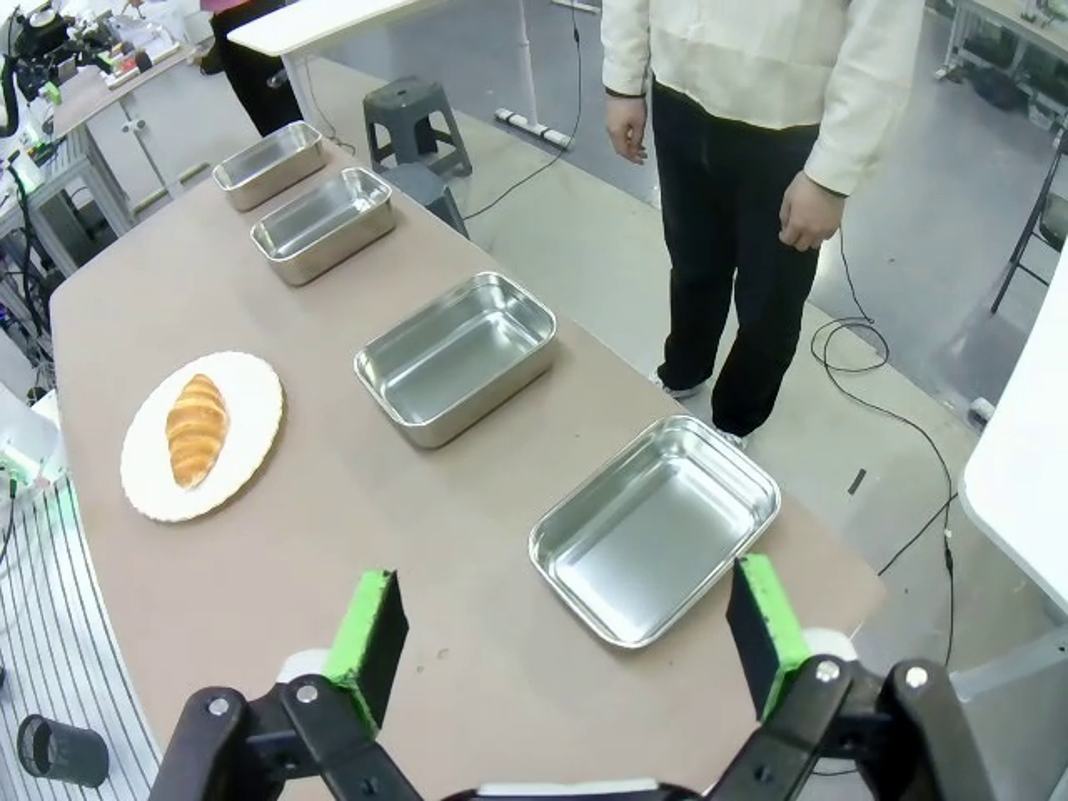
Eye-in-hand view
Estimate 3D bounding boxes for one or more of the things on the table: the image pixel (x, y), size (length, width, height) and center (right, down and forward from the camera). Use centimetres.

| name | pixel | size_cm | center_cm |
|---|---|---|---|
| rectangular metal tray | [634, 548] | [18.0, 12.5, 4.7] | [9.9, 10.6, 47.6] |
| rectangular metal tray | [458, 359] | [18.7, 14.0, 5.2] | [-7.0, -4.2, 60.0] |

